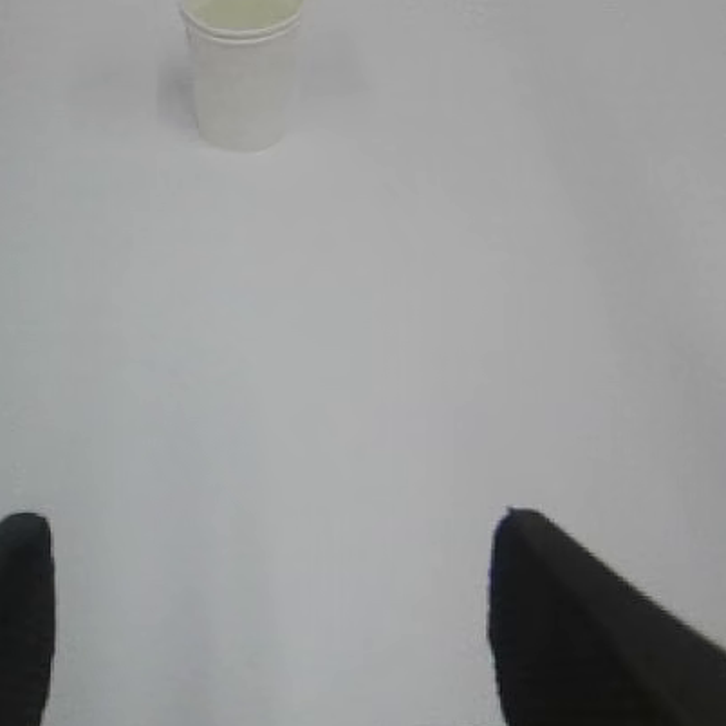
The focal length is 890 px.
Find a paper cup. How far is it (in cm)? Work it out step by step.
Location: (244, 49)
Edges: (189, 45), (292, 60)
Size in the image = √((292 - 189)² + (60 - 45)²) = 104 px
Physical size ≈ 5.7 cm
Distance from the camera = focal length × physical size / size in the image = 890 × 5.7 / 104 = 48.8 cm
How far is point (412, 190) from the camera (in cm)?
51.0
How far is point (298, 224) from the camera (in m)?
0.490
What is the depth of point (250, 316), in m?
0.448
